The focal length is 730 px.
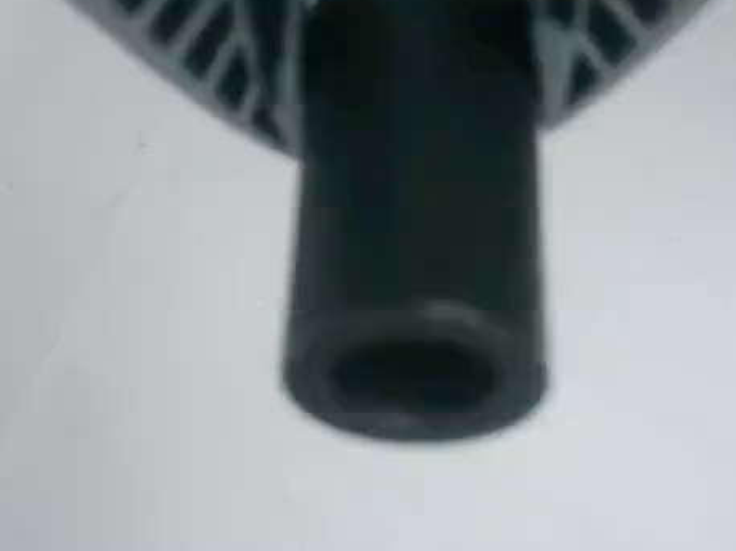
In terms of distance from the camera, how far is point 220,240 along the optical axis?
0.287m

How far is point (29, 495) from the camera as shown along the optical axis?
281 millimetres

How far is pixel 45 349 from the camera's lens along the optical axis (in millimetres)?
280

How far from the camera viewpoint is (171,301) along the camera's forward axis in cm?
28.6

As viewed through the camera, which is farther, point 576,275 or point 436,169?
point 576,275

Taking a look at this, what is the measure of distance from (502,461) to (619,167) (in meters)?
0.132

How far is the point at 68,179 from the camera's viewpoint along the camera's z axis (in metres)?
0.278

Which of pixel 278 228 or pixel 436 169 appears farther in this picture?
pixel 278 228

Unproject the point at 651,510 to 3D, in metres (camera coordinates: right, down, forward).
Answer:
(0.118, 0.098, 0.316)

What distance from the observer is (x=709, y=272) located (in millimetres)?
316

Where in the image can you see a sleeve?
(415, 211)

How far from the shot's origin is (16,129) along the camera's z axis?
0.274 meters

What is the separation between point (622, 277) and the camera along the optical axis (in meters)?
0.311

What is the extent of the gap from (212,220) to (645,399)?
0.194 metres

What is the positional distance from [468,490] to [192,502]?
0.111m

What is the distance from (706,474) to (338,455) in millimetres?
156

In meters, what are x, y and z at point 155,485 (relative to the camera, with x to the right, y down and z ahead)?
(-0.084, 0.083, 0.287)
